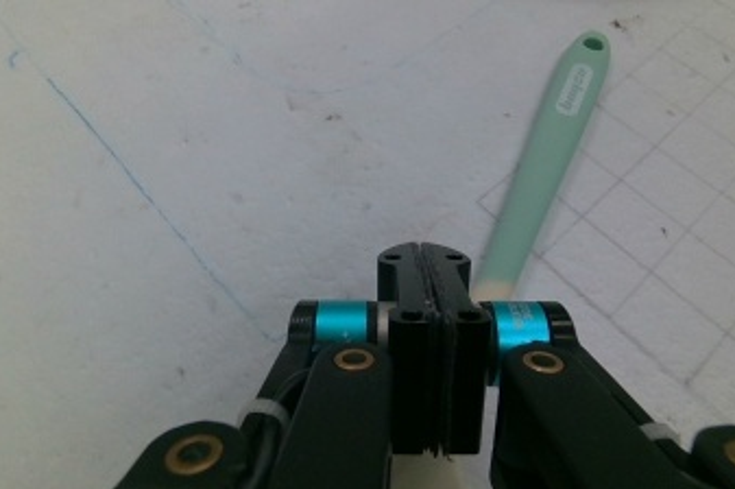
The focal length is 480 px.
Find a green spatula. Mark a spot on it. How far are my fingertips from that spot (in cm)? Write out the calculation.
Where the fingertips would meet: pixel (413, 292), depth ≈ 11.4 cm
Green spatula: pixel (548, 164), depth ≈ 14.0 cm
Forward = object depth − fingertip depth = 14.0 − 11.4 = 2.6 cm
Right of the fingertips ≈ 4.2 cm
Down from the fingertips ≈ -3.6 cm
Distance = √(forward² + right² + down²) = √(2.6² + 4.2² + (-3.6)²) = 6.1 cm
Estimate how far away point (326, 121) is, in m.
0.153
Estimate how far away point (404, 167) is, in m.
0.146
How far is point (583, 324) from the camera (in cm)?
12.4
